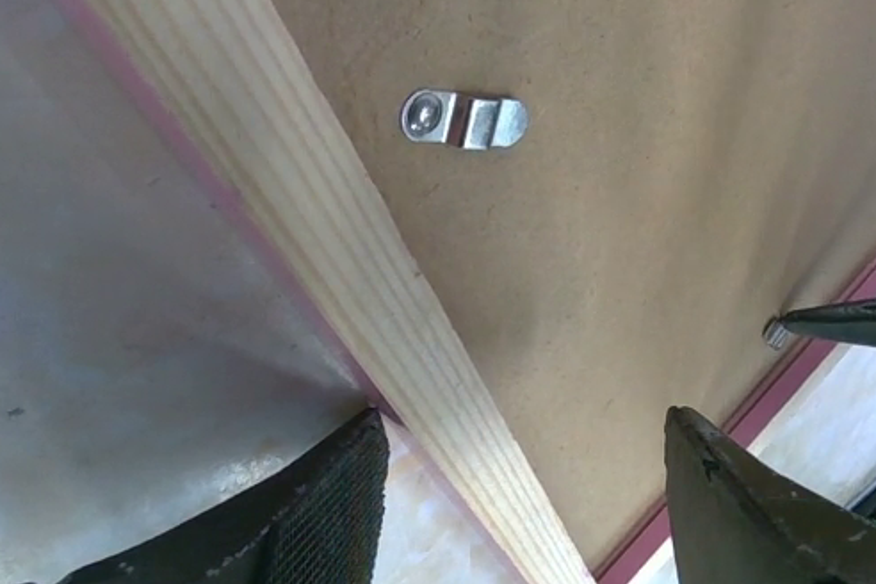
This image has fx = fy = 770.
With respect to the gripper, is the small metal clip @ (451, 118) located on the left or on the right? The side of the gripper that the small metal clip @ (451, 118) is on is the left.
